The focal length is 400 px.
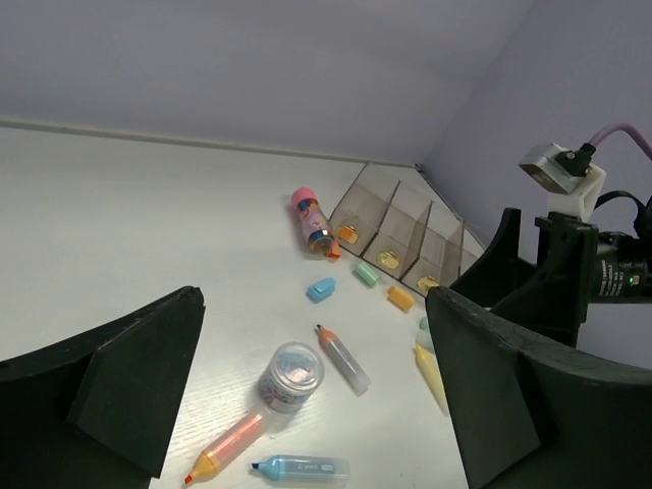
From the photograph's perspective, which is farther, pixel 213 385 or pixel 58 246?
pixel 58 246

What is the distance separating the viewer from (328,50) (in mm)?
736

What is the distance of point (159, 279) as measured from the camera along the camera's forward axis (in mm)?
487

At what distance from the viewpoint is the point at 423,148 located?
107.4cm

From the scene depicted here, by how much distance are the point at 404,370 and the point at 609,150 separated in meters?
0.599

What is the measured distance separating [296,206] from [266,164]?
13.9 cm

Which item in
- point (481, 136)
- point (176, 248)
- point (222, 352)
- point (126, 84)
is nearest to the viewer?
point (222, 352)

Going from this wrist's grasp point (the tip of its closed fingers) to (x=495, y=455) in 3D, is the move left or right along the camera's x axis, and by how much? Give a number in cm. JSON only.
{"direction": "right", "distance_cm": 4.3}

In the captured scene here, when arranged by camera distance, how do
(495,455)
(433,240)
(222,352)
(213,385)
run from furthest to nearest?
1. (433,240)
2. (222,352)
3. (213,385)
4. (495,455)

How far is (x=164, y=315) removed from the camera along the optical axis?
116 millimetres

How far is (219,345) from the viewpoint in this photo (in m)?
0.461

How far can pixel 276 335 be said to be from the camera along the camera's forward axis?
50.6 centimetres

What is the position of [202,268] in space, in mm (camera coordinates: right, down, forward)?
(-168, 24, 527)

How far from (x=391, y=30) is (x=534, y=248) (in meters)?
0.549

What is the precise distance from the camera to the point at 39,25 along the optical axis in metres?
0.526

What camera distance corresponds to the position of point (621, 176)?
74.6 centimetres

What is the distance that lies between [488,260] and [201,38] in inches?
21.63

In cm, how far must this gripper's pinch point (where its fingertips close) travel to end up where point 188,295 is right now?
4.4

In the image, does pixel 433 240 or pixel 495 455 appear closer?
pixel 495 455

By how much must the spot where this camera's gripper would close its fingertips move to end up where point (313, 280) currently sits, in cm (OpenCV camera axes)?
(-1.8, 2.9, 45.2)

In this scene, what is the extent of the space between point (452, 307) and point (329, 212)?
63.2cm

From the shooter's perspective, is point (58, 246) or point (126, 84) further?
point (126, 84)

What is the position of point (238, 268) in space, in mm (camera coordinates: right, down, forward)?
(-125, 25, 555)

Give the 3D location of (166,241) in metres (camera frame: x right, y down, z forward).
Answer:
(-0.217, -0.011, 0.532)

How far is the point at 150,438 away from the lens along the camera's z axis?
0.106 m

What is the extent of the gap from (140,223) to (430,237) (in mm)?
560

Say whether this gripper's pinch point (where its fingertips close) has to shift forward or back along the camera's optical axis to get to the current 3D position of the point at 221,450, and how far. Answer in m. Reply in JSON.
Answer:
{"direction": "forward", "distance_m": 0.225}
